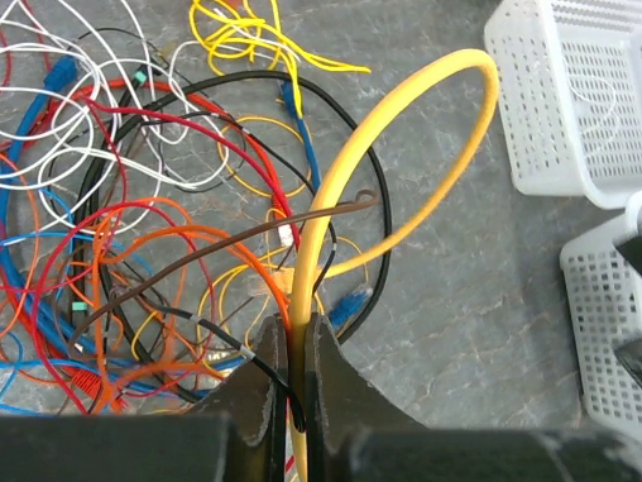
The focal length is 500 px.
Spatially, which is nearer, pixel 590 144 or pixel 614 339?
pixel 614 339

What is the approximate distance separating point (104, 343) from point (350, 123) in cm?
27.0

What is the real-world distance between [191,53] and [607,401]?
51.7 centimetres

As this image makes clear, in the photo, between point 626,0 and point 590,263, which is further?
point 626,0

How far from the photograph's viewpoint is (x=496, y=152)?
0.54 m

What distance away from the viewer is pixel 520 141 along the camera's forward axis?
52.1 cm

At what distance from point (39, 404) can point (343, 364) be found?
287mm

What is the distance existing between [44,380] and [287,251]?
0.20m

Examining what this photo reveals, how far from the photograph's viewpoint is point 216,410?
0.248 feet

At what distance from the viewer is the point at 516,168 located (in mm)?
535

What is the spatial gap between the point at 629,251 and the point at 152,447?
279mm

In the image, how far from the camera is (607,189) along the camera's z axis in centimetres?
61.4

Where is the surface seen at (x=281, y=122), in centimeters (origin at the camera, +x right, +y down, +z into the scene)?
(-3.4, -10.1, 42.7)

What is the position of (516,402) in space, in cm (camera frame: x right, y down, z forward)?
(19.5, 16.2, 49.1)

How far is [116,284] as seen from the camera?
337 mm

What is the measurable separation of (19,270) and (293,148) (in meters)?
0.23

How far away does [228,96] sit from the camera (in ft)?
1.34

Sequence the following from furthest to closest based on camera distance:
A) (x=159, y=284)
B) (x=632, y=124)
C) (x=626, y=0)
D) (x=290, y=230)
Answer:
1. (x=632, y=124)
2. (x=626, y=0)
3. (x=290, y=230)
4. (x=159, y=284)

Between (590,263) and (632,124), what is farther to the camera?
(632,124)

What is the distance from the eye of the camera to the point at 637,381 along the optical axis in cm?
18.7

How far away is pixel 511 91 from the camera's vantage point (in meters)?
0.52

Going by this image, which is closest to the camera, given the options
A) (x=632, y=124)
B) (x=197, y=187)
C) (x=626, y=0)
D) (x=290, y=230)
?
(x=197, y=187)

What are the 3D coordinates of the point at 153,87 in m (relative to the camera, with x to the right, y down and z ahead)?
(-0.127, -0.115, 0.375)
